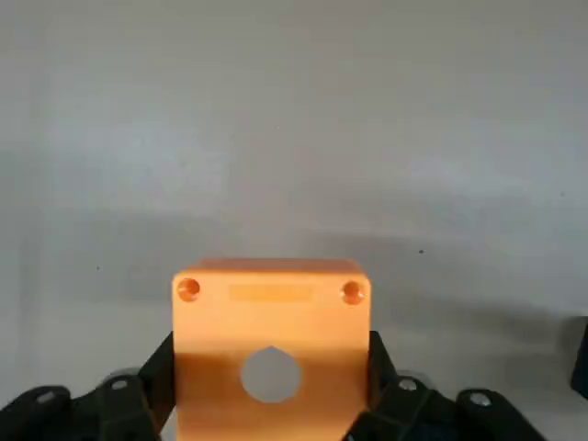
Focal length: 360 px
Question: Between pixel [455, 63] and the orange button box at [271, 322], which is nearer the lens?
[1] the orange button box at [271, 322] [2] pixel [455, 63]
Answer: [1] the orange button box at [271, 322]

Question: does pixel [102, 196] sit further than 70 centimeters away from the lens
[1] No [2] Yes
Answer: [1] No

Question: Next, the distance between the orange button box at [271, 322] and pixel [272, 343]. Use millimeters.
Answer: 8 millimeters

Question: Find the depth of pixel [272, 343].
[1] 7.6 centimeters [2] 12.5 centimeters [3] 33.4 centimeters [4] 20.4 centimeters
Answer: [2] 12.5 centimeters

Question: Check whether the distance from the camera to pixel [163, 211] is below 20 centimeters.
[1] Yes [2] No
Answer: [2] No

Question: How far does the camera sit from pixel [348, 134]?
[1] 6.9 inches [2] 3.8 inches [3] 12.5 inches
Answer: [3] 12.5 inches

